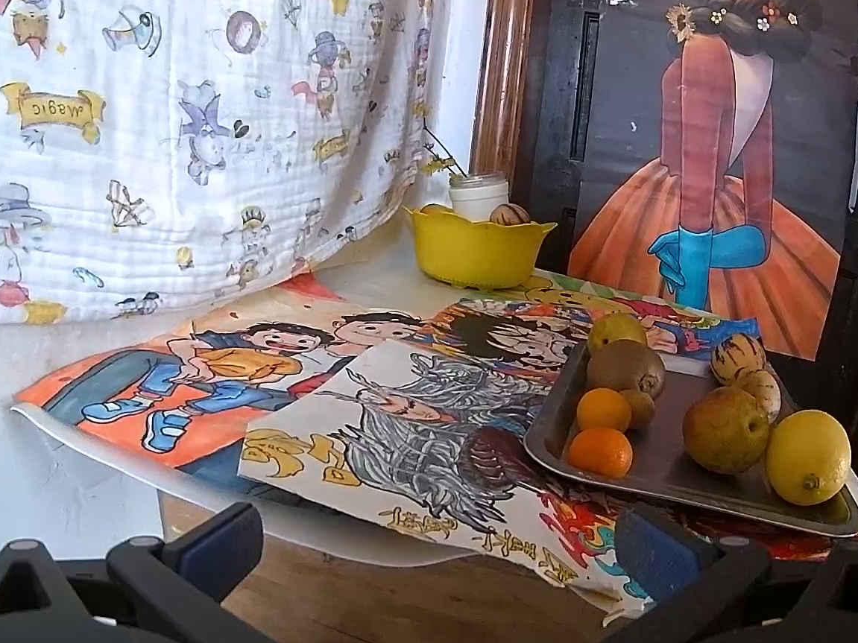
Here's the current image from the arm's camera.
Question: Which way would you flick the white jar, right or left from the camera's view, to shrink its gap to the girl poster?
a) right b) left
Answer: a

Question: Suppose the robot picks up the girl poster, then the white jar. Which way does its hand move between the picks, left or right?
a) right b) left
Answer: b

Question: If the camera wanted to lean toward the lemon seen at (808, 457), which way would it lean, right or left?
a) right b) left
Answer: a

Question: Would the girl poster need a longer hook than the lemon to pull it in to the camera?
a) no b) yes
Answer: b

